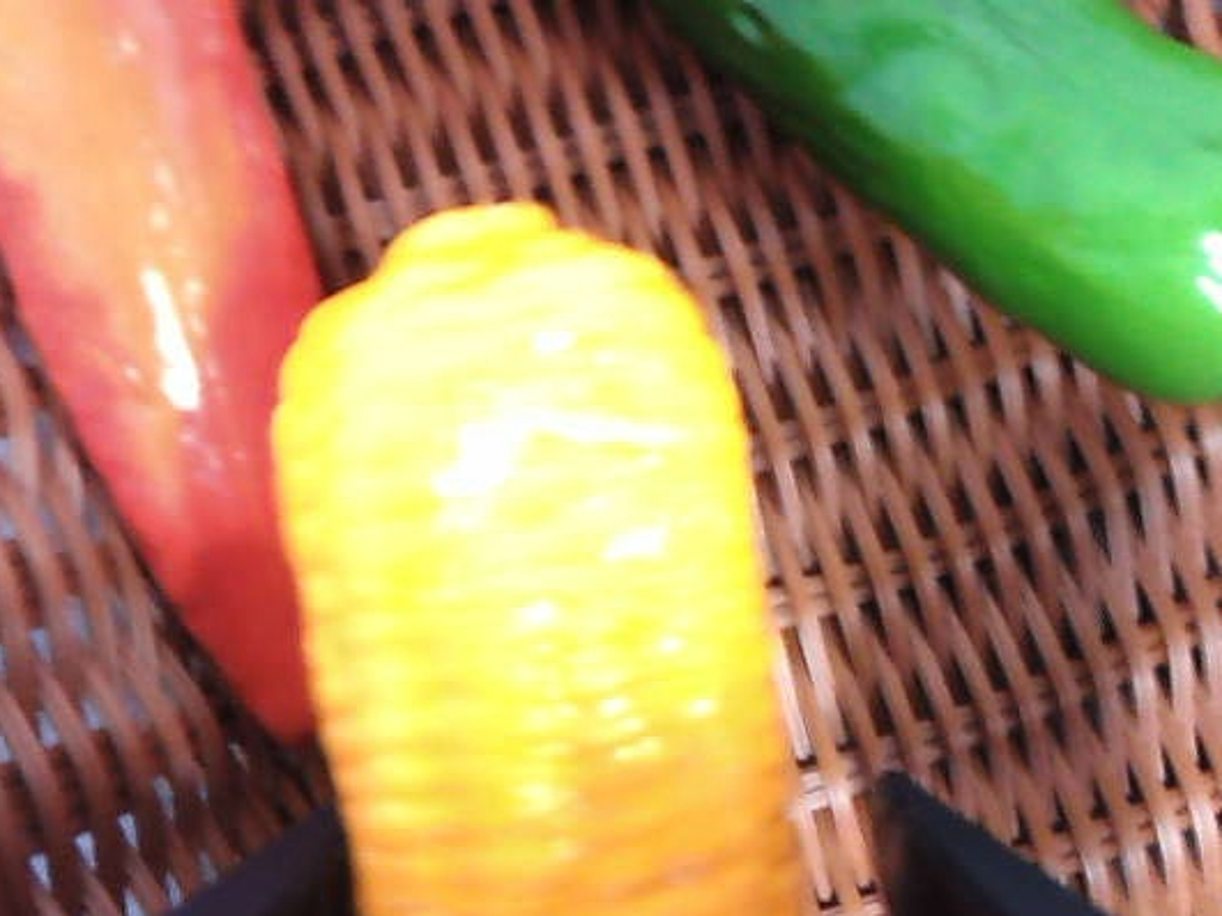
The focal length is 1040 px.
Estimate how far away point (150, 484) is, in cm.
11.7
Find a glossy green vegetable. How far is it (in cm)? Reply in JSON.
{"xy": [1052, 185], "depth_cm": 11.0}
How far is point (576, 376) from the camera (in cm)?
9.2
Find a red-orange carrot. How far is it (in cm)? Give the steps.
Pixel: (132, 300)
Opposite edges: (54, 384), (317, 288)
Size in the image = √((317 − 54)² + (384 − 288)²) = 280 px
Actual size ≈ 3.0 cm
Distance from the camera = focal length × actual size ÷ size in the image = 1040 × 3.0 ÷ 280 = 11.1 cm
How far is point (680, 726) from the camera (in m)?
0.095
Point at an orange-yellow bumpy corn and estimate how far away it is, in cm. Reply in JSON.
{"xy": [546, 691], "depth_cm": 9.2}
